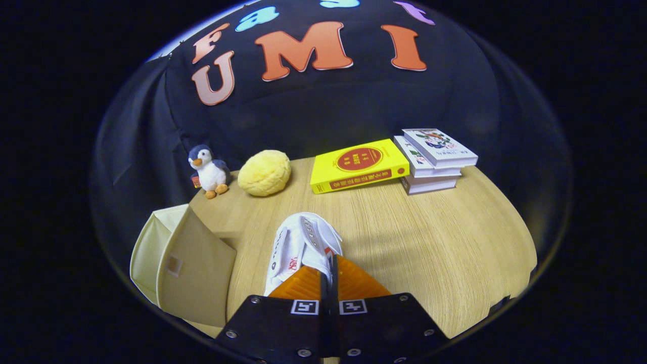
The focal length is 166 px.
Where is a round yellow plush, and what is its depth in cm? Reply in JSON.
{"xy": [264, 173], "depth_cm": 43.1}
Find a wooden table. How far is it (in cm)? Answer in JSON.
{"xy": [429, 243], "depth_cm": 27.1}
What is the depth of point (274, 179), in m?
0.446
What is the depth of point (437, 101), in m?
0.466
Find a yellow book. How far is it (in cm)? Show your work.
Location: (358, 165)
Edge pixels: (311, 175), (405, 155)
Apparent size = √((405 - 311)² + (175 - 155)²) = 96 px
True size ≈ 27.1 cm
Depth = focal length × true size / apparent size = 166 × 27.1 / 96 = 46.9 cm
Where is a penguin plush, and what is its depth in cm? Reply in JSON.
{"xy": [207, 172], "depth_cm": 49.7}
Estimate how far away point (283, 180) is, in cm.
47.0
